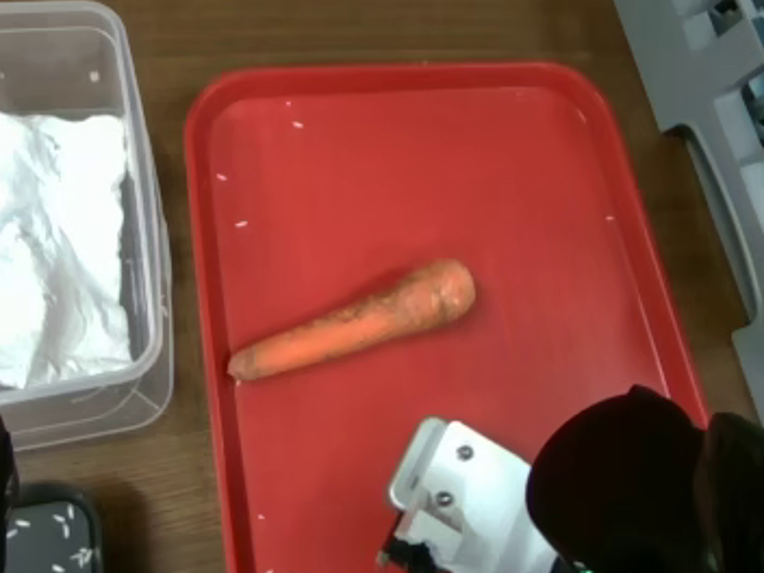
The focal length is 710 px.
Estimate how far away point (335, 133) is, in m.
0.462
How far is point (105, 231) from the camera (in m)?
0.381
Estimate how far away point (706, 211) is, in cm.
51.0
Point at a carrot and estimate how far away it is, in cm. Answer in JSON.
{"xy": [430, 298], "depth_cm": 39.7}
